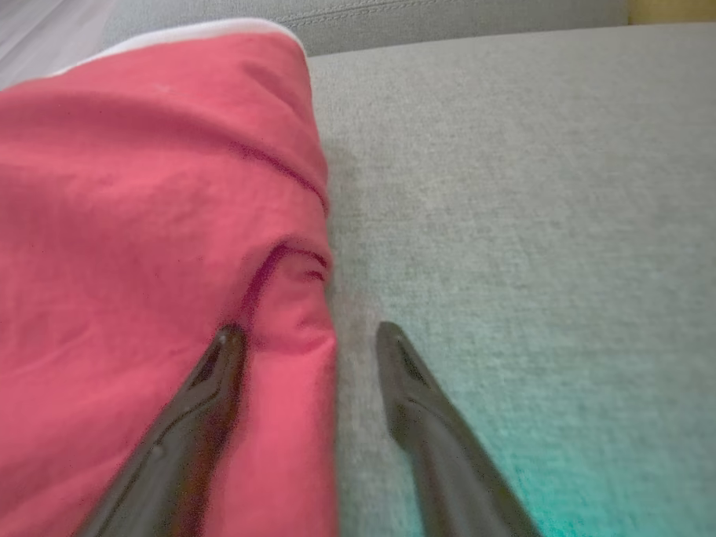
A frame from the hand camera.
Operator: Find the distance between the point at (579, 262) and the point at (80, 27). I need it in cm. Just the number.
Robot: 191
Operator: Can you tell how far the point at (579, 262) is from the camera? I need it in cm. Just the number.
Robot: 11
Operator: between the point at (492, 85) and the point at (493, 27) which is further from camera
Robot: point at (493, 27)
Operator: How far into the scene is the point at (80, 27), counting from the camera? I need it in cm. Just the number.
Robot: 137
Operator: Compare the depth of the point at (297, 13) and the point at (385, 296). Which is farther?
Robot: point at (297, 13)
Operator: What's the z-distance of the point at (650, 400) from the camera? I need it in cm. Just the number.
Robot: 9
